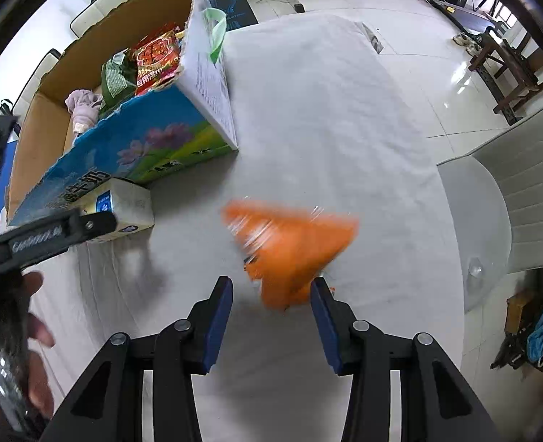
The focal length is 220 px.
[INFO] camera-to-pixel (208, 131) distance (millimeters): 150
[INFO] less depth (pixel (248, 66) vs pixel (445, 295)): pixel (445, 295)
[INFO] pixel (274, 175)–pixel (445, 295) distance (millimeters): 204
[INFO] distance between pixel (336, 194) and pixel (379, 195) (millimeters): 40
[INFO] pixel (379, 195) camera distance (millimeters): 178
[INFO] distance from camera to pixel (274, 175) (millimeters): 194
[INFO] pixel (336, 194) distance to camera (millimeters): 184
